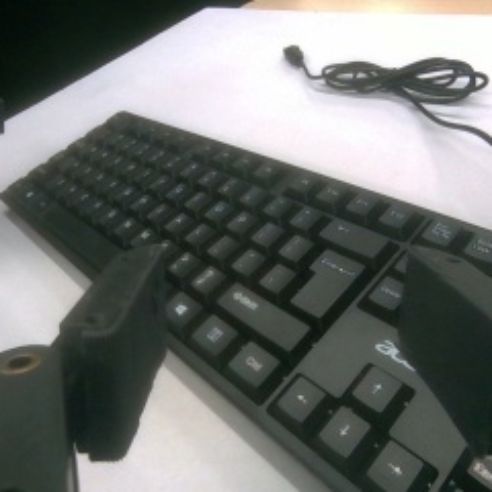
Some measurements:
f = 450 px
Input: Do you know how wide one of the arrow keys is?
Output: 1cm
